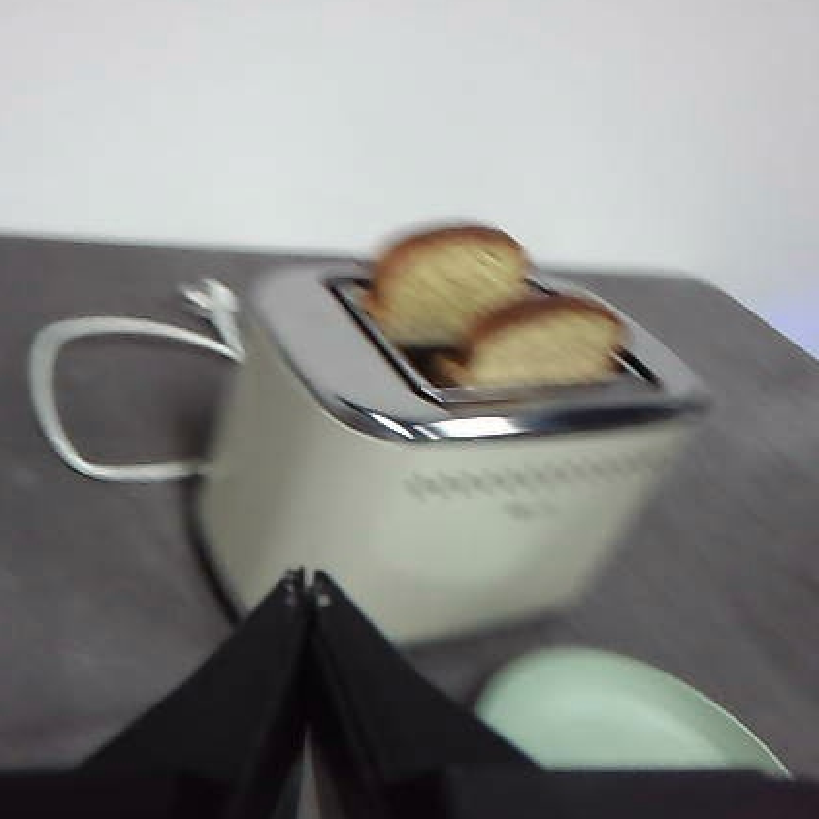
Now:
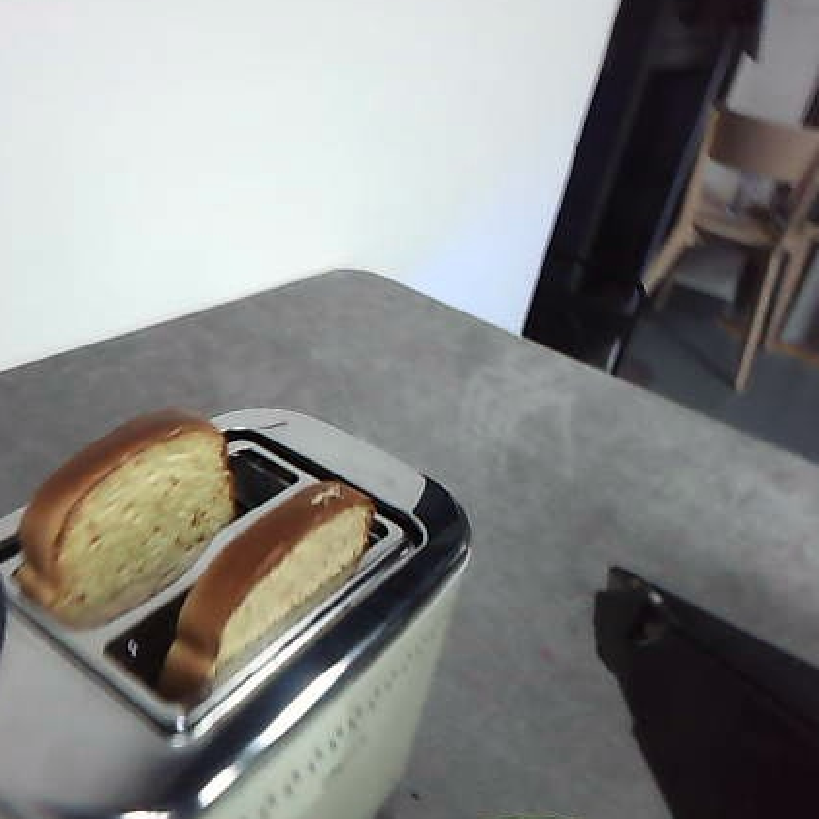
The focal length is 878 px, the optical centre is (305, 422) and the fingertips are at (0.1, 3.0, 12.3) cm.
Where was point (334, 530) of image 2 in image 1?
[587, 330]
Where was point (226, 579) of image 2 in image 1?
[495, 315]
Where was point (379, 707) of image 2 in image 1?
[573, 489]
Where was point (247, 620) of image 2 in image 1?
[497, 356]
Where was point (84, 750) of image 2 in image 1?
[365, 380]
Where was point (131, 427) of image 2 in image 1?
[464, 225]
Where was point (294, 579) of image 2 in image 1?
[544, 352]
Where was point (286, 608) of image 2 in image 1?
[529, 375]
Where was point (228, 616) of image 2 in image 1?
[484, 335]
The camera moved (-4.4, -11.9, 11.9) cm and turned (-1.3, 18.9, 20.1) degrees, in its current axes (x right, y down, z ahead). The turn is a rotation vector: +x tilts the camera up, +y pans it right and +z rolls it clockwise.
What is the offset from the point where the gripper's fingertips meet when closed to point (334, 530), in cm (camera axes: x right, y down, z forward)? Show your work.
In image 1: (587, 330)
Lens distortion: small
Without the rotation = (587, 330) rotated by (1.3, -18.9, -20.1) degrees = (245, 276)
Shift in y = 276 - 530 = -254 px
Pixels from centre = 276 - 422 = -146 px
Depth = (focal length * move down - pixels from centre * move ahead) / shift = (878 * (-11.9) - (-146) * 11.9) / (-254) = (-10448.2 - (-1737.4)) / (-254) = -8710.8 / (-254) = 34.3 cm
Right of the camera = (x - centre x) * depth / focal length = (334 - 305) * 34.3 / 878 = 1.1 cm
Down from the camera = (y - centre y) * depth / focal length = (530 - 422) * 34.3 / 878 = 4.2 cm
Offset = (right, down, depth) - fingertips = (1.1, 4.2, 34.3) - (0.1, 3.0, 12.3) = (1.0, 1.2, 22.0) cm
Between the fingers? no
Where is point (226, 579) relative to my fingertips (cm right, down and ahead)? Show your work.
In image 1: (495, 315)
Lens distortion: small
Without the rotation = (495, 315) rotated by (1.3, -18.9, -20.1) degrees = (156, 288)
Shift in y = 288 - 579 = -291 px
Pixels from centre = 288 - 422 = -134 px
Depth = (focal length * move down - pixels from centre * move ahead) / shift = (878 * (-11.9) - (-134) * 11.9) / (-291) = (-10448.2 - (-1594.6)) / (-291) = -8853.6 / (-291) = 30.4 cm
Right of the camera = (x - centre x) * depth / focal length = (226 - 305) * 30.4 / 878 = -2.7 cm
Down from the camera = (y - centre y) * depth / focal length = (579 - 422) * 30.4 / 878 = 5.4 cm
Offset = (right, down, depth) - fingertips = (-2.7, 5.4, 30.4) - (0.1, 3.0, 12.3) = (-2.8, 2.4, 18.1) cm
Between the fingers? no
